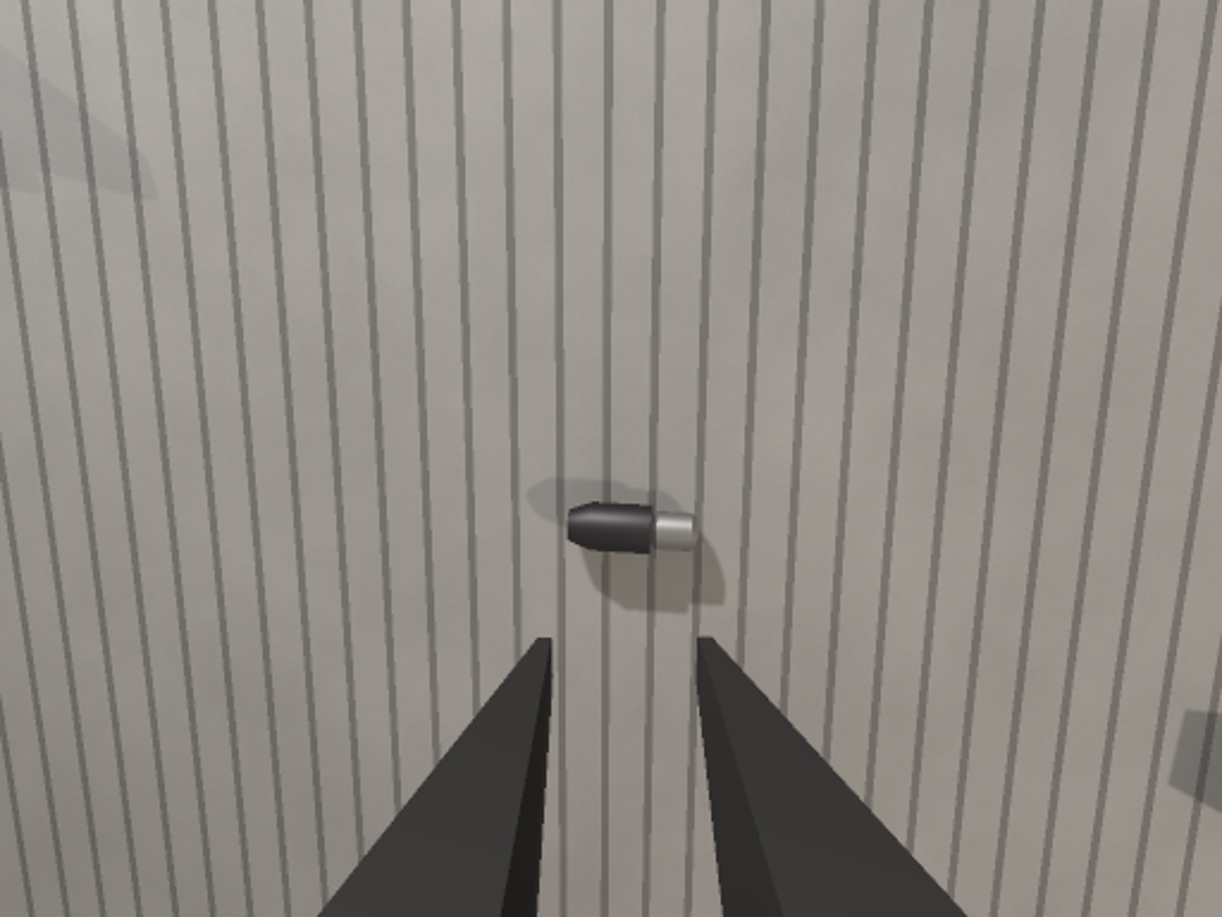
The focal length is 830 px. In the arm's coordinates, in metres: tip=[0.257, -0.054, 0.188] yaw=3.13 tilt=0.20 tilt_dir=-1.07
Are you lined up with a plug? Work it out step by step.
Plug: at (631, 528)
Going straight down, the gripper lands at: (654, 486)
Gap right in the image ≈ -0.006 m
Gap up in the image ≈ -0.009 m
Image right, in the arm's axes = (cos(yaw), sin(yaw)) = (cos(3.13), sin(3.13)) = (-1.000, 0.012)
Image up, in the arm's axes = (-sin(yaw), cos(yaw)) = (-0.012, -1.000)
Move = gap right × image right + gap up × image up = -0.006 × (-1.000, 0.012) + (-0.009) × (-0.012, -1.000) = (0.006, 0.009) m
Goal = tip + move = (0.257, -0.054) + (0.006, 0.009) = (0.263, -0.045) m
Distance to move = √(0.006² + 0.009²) = 0.011 m
Lined up (within 0.02 m)? 0.011 < 0.02, so yes
